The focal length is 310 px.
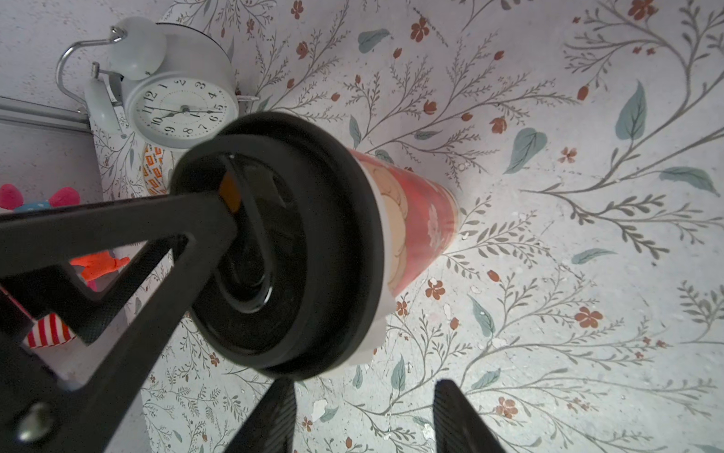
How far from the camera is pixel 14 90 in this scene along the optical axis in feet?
1.712

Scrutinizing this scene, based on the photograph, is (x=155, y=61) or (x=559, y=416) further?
(x=155, y=61)

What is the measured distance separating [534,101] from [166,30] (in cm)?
31.7

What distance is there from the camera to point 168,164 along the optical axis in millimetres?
454

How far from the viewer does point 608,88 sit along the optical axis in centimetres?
19.6

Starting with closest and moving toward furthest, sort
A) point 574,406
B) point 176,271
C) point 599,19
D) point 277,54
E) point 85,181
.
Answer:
point 176,271 < point 599,19 < point 574,406 < point 277,54 < point 85,181

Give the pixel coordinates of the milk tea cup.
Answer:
(422, 223)

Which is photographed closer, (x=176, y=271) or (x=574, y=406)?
(x=176, y=271)

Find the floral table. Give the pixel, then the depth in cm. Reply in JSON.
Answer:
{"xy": [619, 310], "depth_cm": 20.1}

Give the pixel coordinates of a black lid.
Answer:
(331, 247)

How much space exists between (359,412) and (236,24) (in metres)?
0.427

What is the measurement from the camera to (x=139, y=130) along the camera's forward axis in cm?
30.5

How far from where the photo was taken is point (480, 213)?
240 millimetres

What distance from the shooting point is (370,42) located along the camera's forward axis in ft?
0.915

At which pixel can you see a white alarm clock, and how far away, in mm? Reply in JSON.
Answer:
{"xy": [182, 110], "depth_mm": 319}

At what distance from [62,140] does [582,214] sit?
2.730ft

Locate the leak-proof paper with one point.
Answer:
(376,329)

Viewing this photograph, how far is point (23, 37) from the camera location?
1.462ft

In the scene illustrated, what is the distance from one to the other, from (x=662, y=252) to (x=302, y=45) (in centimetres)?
33.7

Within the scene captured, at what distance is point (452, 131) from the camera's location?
0.247 meters

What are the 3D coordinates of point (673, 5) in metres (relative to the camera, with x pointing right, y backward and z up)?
(0.183, -0.178, 0.121)

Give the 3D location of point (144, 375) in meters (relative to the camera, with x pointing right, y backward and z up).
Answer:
(-0.058, -0.084, -0.037)
